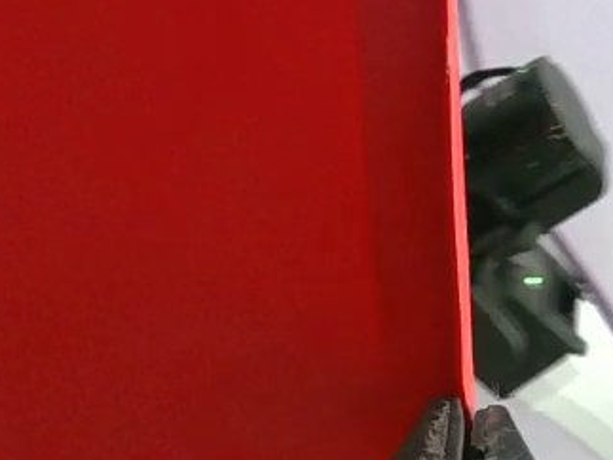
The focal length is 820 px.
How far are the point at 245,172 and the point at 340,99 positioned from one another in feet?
0.074

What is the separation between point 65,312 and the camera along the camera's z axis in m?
0.164

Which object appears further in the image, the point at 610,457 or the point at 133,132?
the point at 610,457

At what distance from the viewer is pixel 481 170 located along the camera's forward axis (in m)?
0.373

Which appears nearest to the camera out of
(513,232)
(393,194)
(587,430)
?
(393,194)

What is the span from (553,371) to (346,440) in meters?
0.295

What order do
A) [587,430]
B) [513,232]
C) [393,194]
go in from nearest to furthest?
[393,194] → [513,232] → [587,430]

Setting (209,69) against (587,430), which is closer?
(209,69)

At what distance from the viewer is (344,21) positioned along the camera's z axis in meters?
0.158

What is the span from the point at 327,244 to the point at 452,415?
0.048 metres

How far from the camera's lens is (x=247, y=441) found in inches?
6.15

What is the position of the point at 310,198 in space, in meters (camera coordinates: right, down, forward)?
(0.001, -0.006, 0.159)

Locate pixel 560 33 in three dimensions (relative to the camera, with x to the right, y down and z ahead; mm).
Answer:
(261, -204, 830)

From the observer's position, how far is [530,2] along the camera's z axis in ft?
2.762

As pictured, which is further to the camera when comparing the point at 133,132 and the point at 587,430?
the point at 587,430

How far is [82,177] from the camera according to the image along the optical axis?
166 mm

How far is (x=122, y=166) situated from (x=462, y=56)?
2.505 ft

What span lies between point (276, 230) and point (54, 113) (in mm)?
47

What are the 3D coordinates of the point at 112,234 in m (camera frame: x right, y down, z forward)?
(-0.035, 0.001, 0.164)

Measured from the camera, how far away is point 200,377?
0.159m

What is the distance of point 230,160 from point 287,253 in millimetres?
20

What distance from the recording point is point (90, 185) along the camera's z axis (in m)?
0.166

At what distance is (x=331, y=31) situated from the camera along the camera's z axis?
6.26 inches
